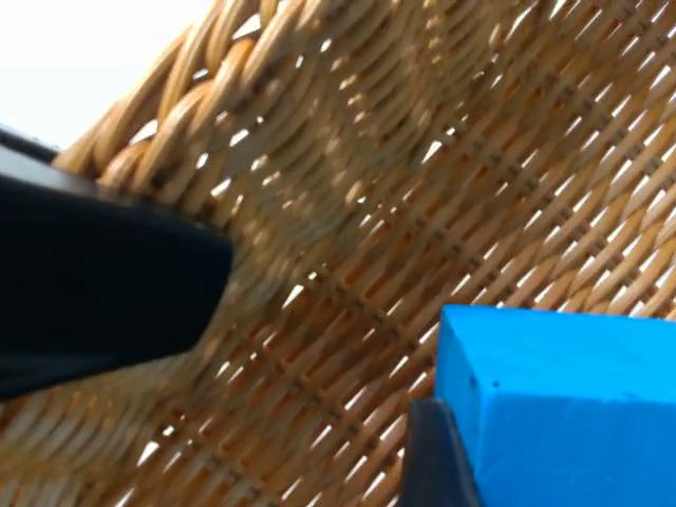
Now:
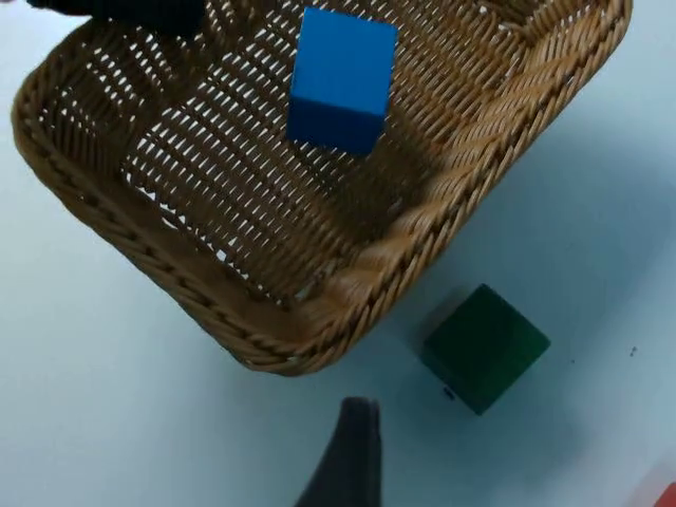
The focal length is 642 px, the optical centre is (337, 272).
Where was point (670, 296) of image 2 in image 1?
out of view
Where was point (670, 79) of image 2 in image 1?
out of view
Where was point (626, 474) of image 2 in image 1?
out of view
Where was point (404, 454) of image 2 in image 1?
out of view
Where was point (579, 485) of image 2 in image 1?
out of view
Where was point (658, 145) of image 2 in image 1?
out of view
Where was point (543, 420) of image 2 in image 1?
out of view
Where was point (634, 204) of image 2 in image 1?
out of view
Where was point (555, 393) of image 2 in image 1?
out of view
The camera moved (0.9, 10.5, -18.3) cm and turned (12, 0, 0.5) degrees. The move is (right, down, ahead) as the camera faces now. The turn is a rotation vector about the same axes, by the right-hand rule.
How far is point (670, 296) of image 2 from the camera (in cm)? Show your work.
Same point in image 1: out of view, so can't triangulate
Estimated depth ≈ 40.1 cm
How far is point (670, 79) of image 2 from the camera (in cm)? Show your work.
Same point in image 1: out of view, so can't triangulate
Estimated depth ≈ 44.9 cm
